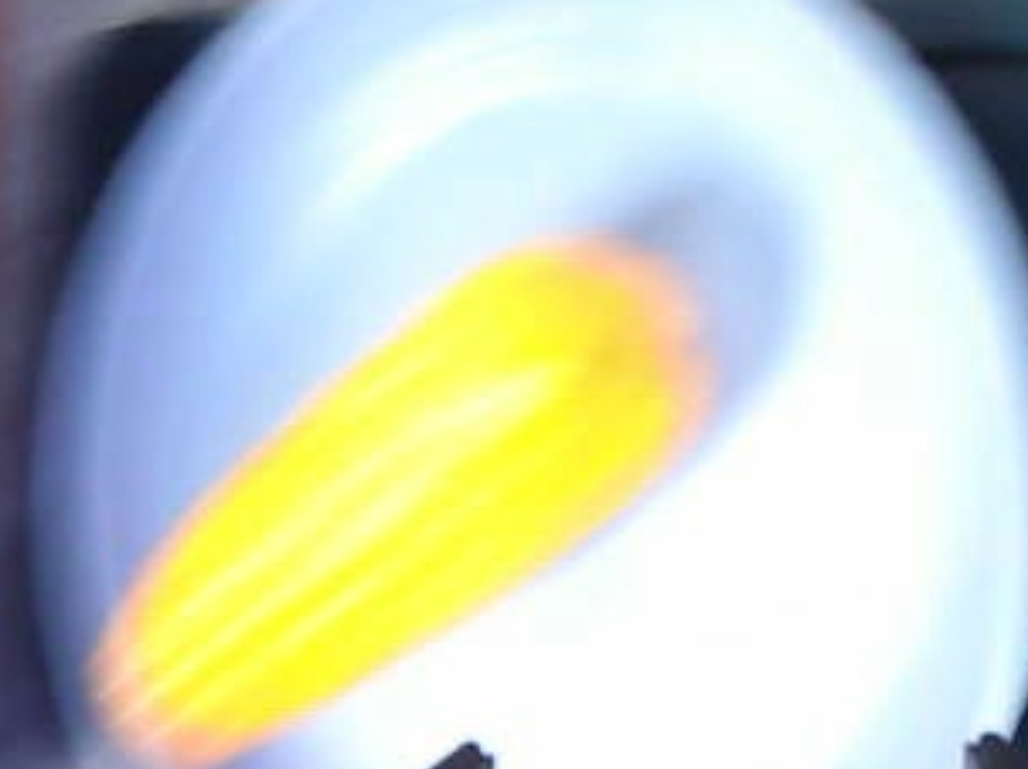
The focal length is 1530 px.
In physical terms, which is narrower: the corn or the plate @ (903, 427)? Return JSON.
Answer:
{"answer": "corn"}
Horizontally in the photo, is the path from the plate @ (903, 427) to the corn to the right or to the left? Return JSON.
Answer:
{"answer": "left"}
